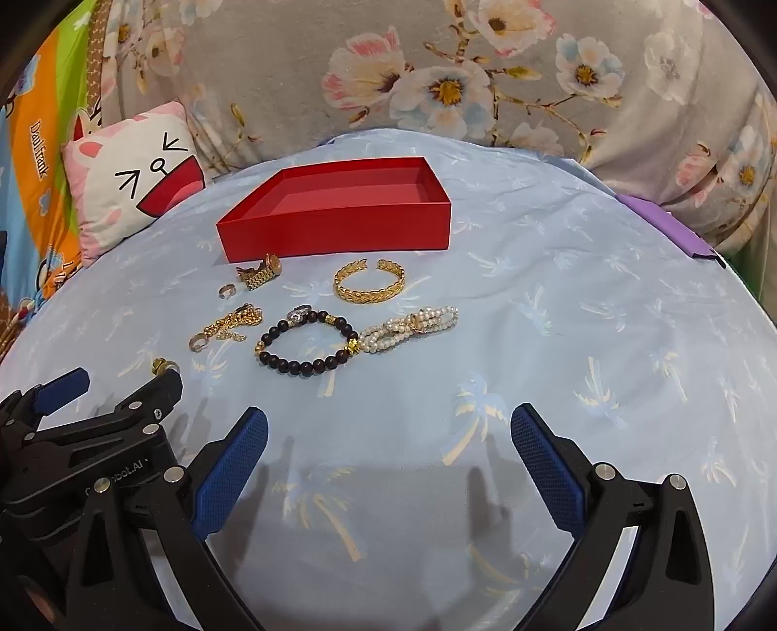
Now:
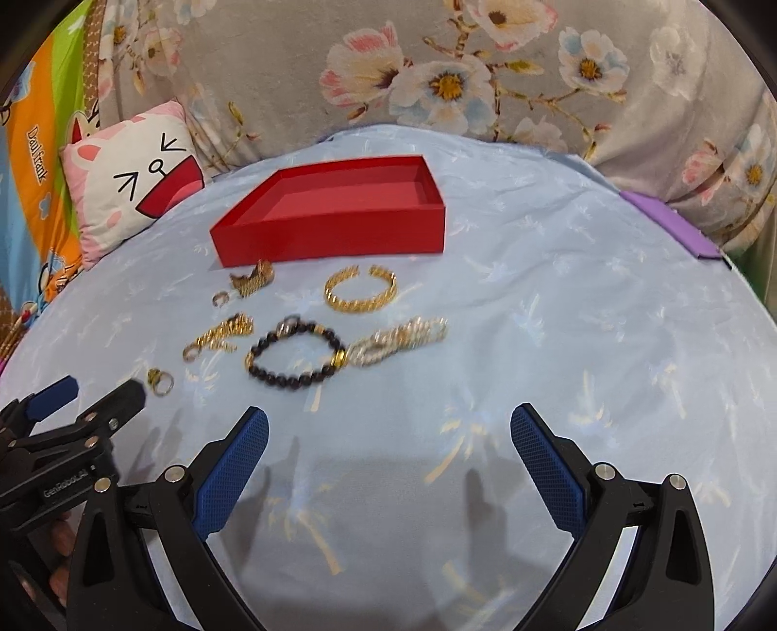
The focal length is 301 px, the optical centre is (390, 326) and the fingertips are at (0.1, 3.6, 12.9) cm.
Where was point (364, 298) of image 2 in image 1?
[374, 290]
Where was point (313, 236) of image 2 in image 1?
[321, 231]
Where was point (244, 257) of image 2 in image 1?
[250, 252]
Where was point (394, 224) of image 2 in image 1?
[401, 221]
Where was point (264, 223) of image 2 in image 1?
[272, 217]
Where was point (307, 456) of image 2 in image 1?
[321, 441]
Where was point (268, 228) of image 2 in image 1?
[275, 223]
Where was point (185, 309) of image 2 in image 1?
[188, 303]
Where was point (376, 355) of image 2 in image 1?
[389, 342]
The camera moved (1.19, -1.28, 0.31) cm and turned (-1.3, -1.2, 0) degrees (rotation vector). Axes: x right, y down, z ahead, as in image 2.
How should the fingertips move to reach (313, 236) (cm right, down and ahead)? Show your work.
Match in image 1: (321, 231)
Lens distortion: small
With the camera's turn undone = (321, 231) rotated by (1.3, 1.2, 0) degrees = (327, 224)
Shift in x = 327 - 313 = 14 px
Pixels from centre = 327 - 390 = -63 px
Depth = (focal length * move right - pixels from centre * move ahead) / shift = (301 * 1.19 - (-63) * 0.31) / 14 = (358.19 - (-19.53)) / 14 = 377.72 / 14 = 27.0 cm
Right of the camera ≈ -7.3 cm
Down from the camera ≈ -8.6 cm
Offset = (right, down, depth) - fingertips = (-7.3, -8.6, 27.0) - (0.1, 3.6, 12.9) = (-7.4, -12.2, 14.1) cm
If I closed now, would that point be between the fingertips? no
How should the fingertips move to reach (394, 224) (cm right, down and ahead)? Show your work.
Match in image 1: (401, 221)
Lens distortion: small
With the camera's turn undone = (401, 221) rotated by (1.3, 1.2, 0) degrees = (407, 213)
Shift in x = 407 - 394 = 13 px
Pixels from centre = 407 - 390 = 17 px
Depth = (focal length * move right - pixels from centre * move ahead) / shift = (301 * 1.19 - 17 * 0.31) / 13 = (358.19 - 5.27) / 13 = 352.92 / 13 = 27.1 cm
Right of the camera ≈ 0.4 cm
Down from the camera ≈ -9.6 cm
Offset = (right, down, depth) - fingertips = (0.4, -9.6, 27.1) - (0.1, 3.6, 12.9) = (0.3, -13.2, 14.2) cm
If I closed now, would that point be between the fingertips? no
